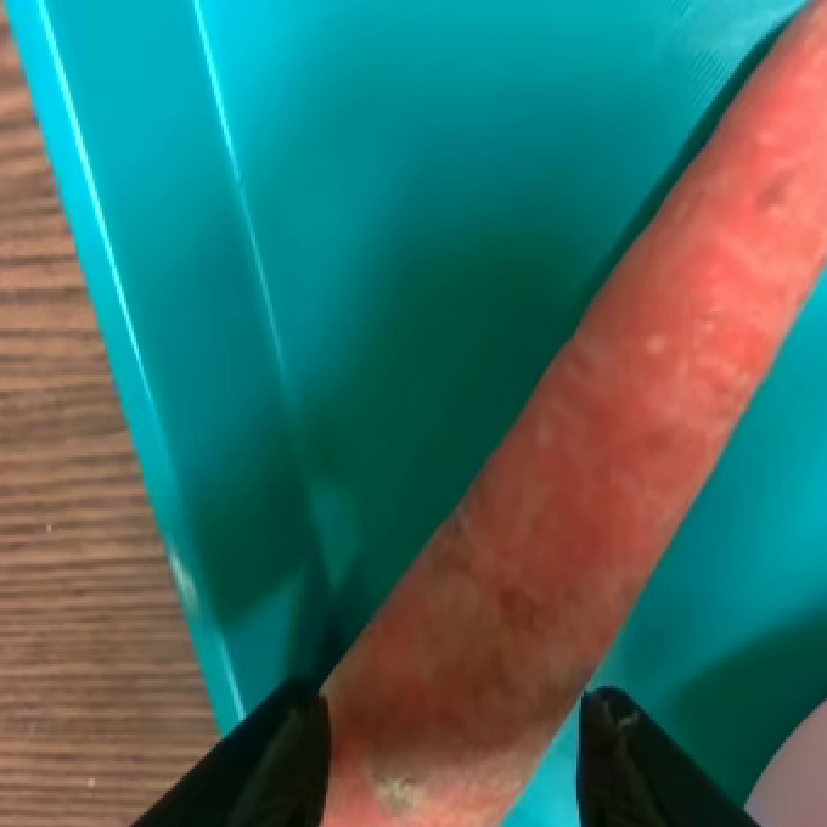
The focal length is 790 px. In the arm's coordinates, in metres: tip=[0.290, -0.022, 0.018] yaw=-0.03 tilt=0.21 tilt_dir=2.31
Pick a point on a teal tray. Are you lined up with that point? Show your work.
Teal tray: at (361, 171)
Where the gripper would land: (449, 719)
Offset right in the image ≈ -0.016 m
Offset up in the image ≈ 0.063 m
Image right, in the arm's axes = (cos(yaw), sin(yaw)) = (cos(-0.03), sin(-0.03)) = (1.000, -0.030)
Image up, in the arm's axes = (-sin(yaw), cos(yaw)) = (0.030, 1.000)
Move = offset right × image right + offset up × image up = -0.016 × (1.000, -0.030) + 0.063 × (0.030, 1.000) = (-0.014, 0.063) m
Target = tip + move = (0.290, -0.022) + (-0.014, 0.063) = (0.276, 0.041) m
Distance to move = √((-0.014)² + 0.063²) = 0.065 m
Lined up (within 0.02 m)? 0.065 ≥ 0.02, so no
